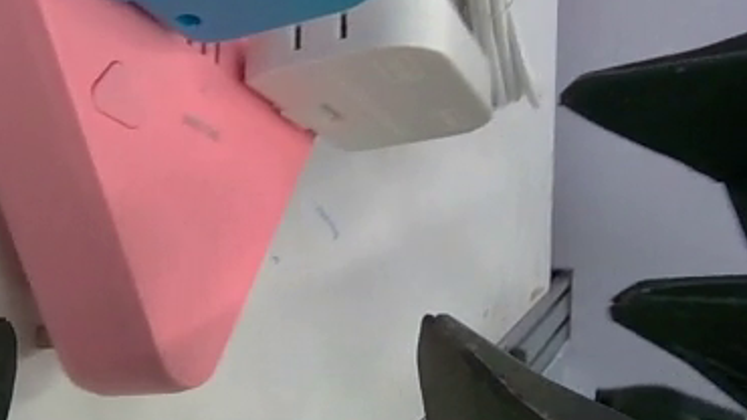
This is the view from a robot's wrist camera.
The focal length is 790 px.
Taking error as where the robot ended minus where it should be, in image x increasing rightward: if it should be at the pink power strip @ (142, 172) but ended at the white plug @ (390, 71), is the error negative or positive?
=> Positive
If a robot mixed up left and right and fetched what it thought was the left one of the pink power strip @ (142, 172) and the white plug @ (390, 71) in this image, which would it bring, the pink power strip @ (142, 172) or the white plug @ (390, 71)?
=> The white plug
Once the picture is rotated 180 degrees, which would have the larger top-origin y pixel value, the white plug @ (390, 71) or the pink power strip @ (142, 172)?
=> The white plug
